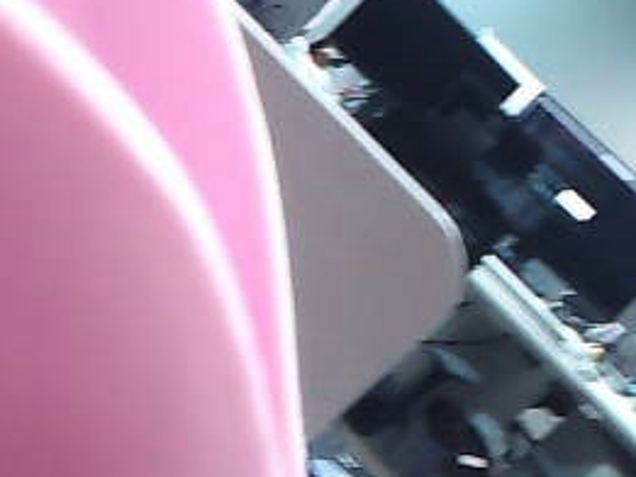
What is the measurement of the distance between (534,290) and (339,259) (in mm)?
3829

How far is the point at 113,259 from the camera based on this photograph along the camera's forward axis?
7.1 centimetres

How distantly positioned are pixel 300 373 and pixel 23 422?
0.46 meters

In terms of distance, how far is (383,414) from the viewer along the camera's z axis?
3.35 meters

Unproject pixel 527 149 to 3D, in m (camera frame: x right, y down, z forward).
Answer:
(0.576, -0.247, 3.091)

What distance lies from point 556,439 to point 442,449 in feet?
1.19

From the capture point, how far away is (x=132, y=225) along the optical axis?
0.07 m

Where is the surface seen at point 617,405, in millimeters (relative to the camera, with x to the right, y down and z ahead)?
(952, 524, 3711)

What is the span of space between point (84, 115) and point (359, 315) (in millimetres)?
460

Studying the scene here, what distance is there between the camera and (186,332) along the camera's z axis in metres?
0.07

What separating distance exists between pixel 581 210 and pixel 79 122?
13.516ft

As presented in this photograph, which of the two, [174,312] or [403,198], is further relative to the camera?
[403,198]

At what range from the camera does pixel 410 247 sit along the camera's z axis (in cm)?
51.9

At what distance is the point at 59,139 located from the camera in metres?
0.07

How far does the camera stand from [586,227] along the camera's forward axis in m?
4.08

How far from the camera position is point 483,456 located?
369.6 centimetres

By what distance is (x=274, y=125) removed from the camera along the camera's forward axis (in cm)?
50.1

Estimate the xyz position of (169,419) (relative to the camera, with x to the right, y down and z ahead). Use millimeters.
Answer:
(-10, 12, 75)

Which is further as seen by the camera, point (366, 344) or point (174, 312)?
point (366, 344)
